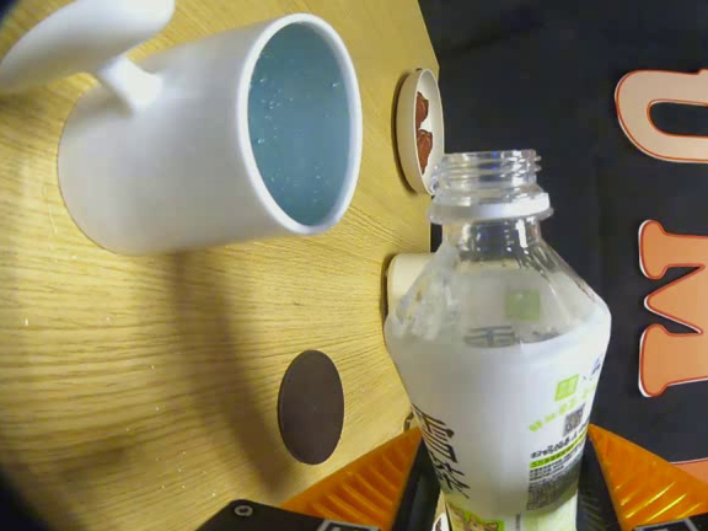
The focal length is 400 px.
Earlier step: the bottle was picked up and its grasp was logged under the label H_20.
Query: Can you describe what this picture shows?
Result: An orange gripper holds an open plastic bottle with a white label near a white mug on a wooden table, with a dark round disc, a small dish and a black backdrop with orange letters behind.
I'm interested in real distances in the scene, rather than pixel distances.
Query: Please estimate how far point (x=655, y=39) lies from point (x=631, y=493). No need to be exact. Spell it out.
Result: One thousand thirty-eight millimetres.
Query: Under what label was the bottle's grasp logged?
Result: The grasp was logged under the label H_20.
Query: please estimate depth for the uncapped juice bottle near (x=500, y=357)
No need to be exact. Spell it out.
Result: Seventy-three millimetres.
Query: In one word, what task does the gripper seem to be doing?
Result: Pouring
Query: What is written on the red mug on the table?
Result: The mug on the table is white, not red, and no writing can be seen on it.
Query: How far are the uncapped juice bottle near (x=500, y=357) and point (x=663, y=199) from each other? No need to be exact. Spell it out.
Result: Seven hundred twenty millimetres.
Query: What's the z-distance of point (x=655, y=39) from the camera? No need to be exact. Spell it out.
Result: Five hundred ninety-five millimetres.
